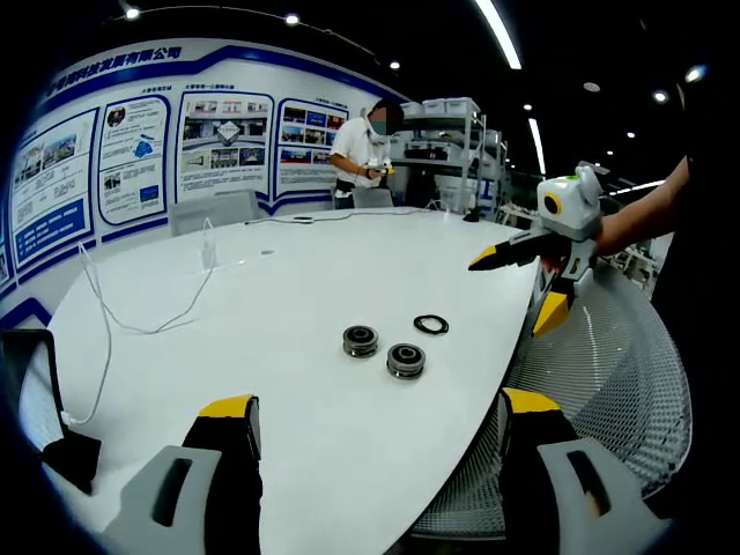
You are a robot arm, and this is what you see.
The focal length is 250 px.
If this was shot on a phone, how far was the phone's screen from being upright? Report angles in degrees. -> 23
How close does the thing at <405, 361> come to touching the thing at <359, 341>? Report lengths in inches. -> 0.8
